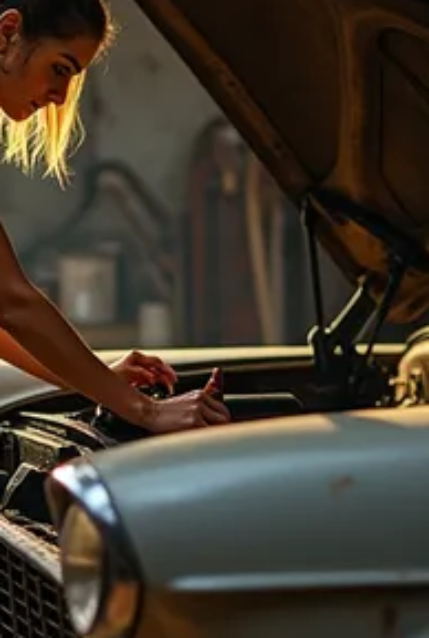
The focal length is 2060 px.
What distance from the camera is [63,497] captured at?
2.42m

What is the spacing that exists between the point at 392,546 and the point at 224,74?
154 centimetres

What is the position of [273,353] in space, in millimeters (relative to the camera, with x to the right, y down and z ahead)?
(113, 66, 3979)

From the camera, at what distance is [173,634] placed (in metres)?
2.29

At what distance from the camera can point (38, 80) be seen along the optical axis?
298cm

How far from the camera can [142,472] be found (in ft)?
7.75

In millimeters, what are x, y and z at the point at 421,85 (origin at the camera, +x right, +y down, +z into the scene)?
(332, -375, 3359)

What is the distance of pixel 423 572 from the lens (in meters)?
2.31

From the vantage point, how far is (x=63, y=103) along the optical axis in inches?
122

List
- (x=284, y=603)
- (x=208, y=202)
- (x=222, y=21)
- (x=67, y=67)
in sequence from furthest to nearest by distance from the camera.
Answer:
(x=208, y=202), (x=222, y=21), (x=67, y=67), (x=284, y=603)

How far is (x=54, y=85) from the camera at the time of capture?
300 cm

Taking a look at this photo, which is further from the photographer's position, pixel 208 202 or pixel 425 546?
pixel 208 202

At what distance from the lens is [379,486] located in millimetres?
2344

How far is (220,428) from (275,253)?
16.6 feet

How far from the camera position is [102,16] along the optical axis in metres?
2.99

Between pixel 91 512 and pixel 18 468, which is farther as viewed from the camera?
pixel 18 468

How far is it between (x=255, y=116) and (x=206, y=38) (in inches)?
7.1

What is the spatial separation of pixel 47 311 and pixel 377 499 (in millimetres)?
681

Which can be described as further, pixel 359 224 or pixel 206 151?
pixel 206 151

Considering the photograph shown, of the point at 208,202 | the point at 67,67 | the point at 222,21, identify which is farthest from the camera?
the point at 208,202

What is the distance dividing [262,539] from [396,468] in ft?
0.61

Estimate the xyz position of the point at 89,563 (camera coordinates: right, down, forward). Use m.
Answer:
(-0.14, 0.28, 2.34)

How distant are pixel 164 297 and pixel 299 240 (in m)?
0.62
